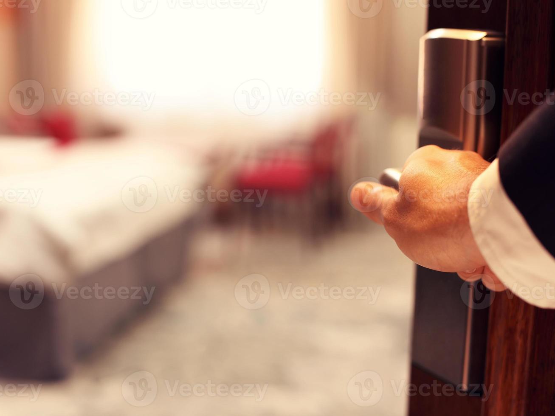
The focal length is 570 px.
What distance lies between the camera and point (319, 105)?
4.94 meters

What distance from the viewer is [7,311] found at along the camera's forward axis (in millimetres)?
2220

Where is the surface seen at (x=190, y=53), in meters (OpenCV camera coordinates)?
(-0.75, -1.34, 4.96)

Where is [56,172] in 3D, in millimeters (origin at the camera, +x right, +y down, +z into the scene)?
(-1015, -163, 2630)

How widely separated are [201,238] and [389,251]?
54.5 inches

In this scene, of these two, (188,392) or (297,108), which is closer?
(188,392)

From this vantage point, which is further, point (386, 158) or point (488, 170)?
point (386, 158)

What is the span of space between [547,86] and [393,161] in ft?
14.9

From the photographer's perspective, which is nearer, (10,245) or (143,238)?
(10,245)

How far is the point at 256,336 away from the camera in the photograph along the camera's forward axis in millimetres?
2725

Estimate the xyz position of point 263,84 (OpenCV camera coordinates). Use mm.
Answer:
(-125, -1072, 4970)

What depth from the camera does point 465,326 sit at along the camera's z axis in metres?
0.61

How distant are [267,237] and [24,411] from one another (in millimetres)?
2579

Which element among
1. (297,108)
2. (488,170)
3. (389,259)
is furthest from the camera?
(297,108)

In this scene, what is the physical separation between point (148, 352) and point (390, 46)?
3430 millimetres

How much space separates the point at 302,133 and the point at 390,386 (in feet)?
9.77

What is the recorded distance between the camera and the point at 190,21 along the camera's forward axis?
491 cm

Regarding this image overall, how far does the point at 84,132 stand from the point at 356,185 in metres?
5.15

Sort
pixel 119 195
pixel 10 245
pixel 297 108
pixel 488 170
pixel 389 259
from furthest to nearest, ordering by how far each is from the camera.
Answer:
pixel 297 108 → pixel 389 259 → pixel 119 195 → pixel 10 245 → pixel 488 170

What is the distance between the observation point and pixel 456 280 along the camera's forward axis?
2.03ft

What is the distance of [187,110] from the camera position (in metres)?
5.08

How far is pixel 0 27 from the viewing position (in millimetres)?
5119

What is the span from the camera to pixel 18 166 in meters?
3.03
